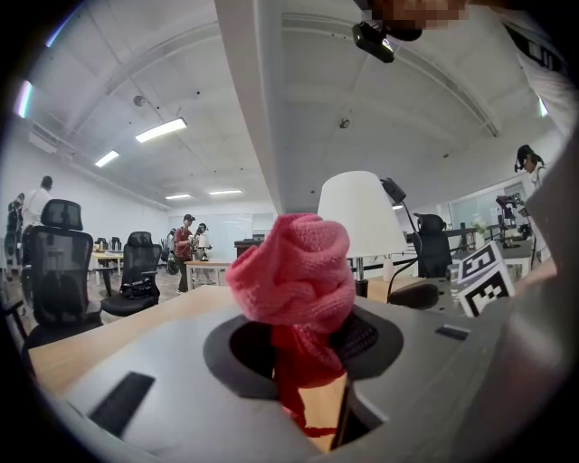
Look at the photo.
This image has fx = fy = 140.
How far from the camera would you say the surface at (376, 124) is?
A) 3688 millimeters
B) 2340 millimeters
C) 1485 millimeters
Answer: B)
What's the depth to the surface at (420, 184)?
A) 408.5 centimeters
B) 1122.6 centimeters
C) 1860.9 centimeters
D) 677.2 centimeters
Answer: A)
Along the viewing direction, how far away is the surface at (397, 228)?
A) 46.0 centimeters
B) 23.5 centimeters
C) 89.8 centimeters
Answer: B)
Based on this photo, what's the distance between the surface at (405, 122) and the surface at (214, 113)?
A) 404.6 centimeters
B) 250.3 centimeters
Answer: A)
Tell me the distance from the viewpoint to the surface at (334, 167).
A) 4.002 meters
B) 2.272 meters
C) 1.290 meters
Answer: A)
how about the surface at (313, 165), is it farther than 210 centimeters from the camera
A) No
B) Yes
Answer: B)
